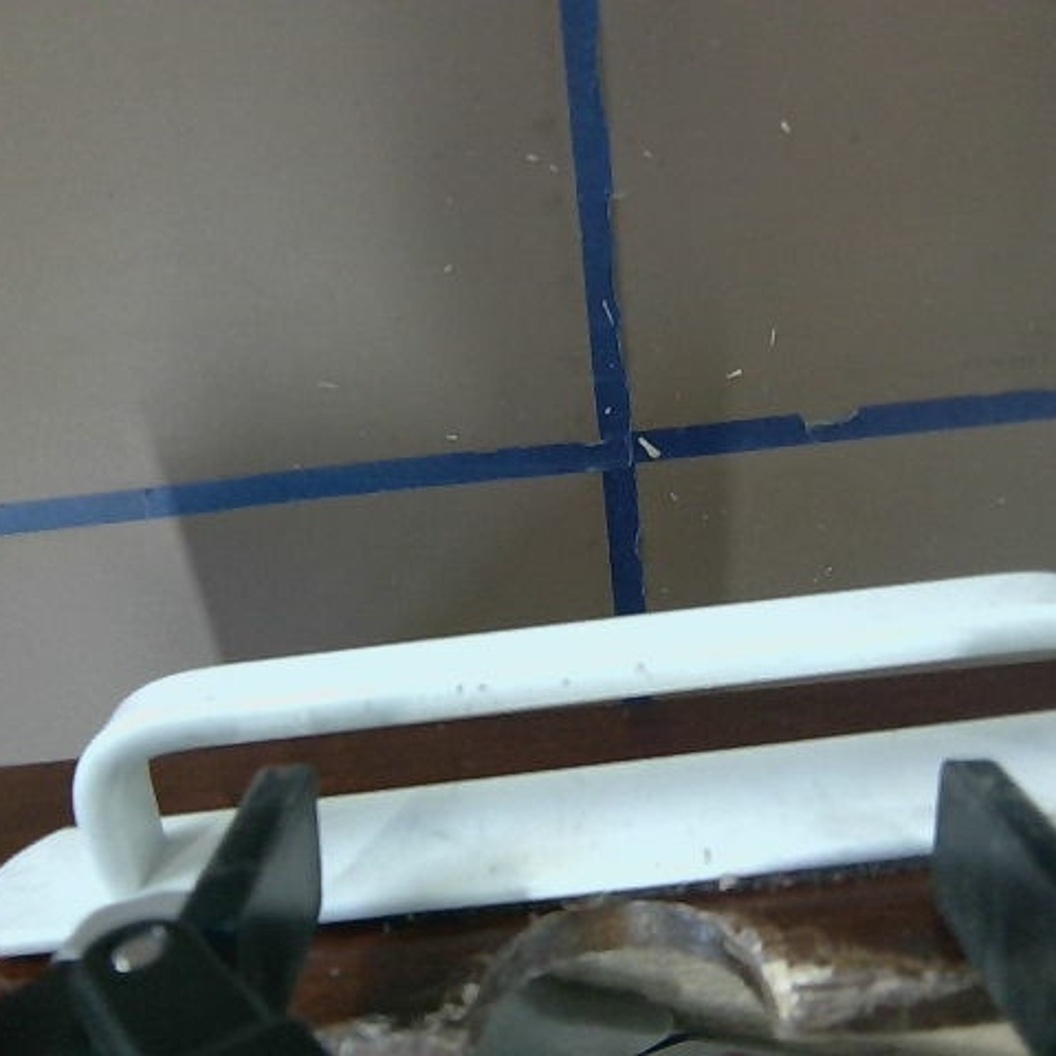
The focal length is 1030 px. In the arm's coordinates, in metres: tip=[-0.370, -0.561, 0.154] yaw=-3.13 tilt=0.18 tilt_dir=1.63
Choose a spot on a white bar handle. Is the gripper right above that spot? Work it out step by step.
White bar handle: at (621, 658)
Going straight down, the gripper lands at: (594, 459)
Error right in the picture ≈ 0.000 m
Error up in the picture ≈ 0.015 m, after correcting for the viewing angle (in raw pixels, the point is below the landing spot)
Picture right, in the arm's axes = (cos(yaw), sin(yaw)) = (cos(-3.13), sin(-3.13)) = (-1.000, -0.012)
Picture up, in the arm's axes = (-sin(yaw), cos(yaw)) = (0.012, -1.000)
Move = error right × picture right + error up × picture up = 0.000 × (-1.000, -0.012) + 0.015 × (0.012, -1.000) = (0.000, -0.015) m
Goal = tip + move = (-0.370, -0.561) + (0.000, -0.015) = (-0.370, -0.576) m
Length of the move = √(0.000² + (-0.015)²) = 0.015 m
Lined up (within 0.02 m)? 0.015 < 0.02, so yes
